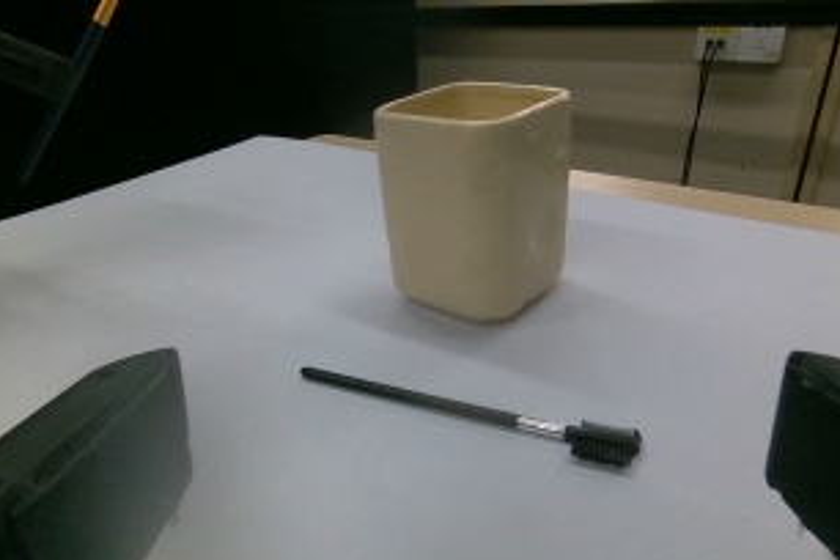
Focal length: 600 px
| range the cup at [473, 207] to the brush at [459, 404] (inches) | 4 |
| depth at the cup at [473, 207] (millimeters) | 283 |
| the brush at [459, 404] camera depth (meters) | 0.27 |
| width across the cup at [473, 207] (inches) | 4 |
